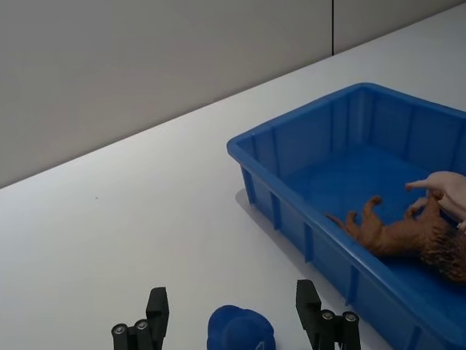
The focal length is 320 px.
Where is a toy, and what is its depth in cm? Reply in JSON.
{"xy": [239, 333], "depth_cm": 19.0}
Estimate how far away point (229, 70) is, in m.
0.551
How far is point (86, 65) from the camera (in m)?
0.455
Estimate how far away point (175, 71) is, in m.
0.513
